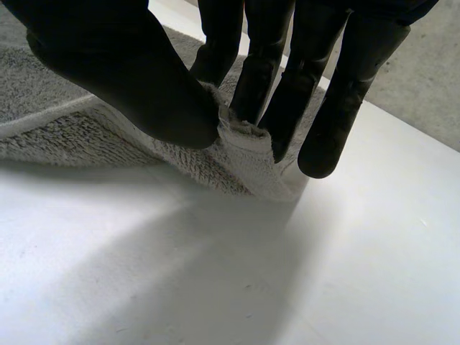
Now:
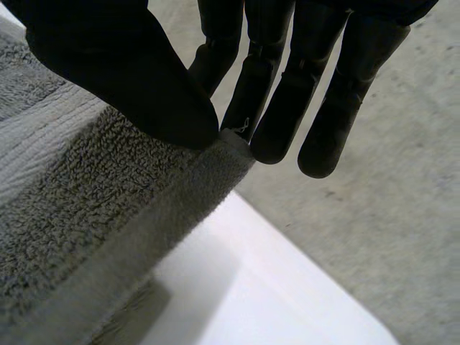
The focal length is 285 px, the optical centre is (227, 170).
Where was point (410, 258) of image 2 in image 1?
out of view
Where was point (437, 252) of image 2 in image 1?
out of view
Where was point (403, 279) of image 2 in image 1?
out of view
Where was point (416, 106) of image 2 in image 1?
out of view
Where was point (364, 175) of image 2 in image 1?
out of view
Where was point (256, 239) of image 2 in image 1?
[433, 152]
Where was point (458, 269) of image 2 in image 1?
out of view
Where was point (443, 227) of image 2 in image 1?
out of view
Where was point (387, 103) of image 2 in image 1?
out of view
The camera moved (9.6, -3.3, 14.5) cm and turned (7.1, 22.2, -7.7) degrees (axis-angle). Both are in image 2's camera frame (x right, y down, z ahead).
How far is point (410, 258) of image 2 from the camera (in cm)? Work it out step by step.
Same point in image 1: out of view, so can't triangulate
Depth by eye ≈ 43.9 cm
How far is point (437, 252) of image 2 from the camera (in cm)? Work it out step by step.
Same point in image 1: out of view, so can't triangulate
Depth by eye ≈ 42.6 cm
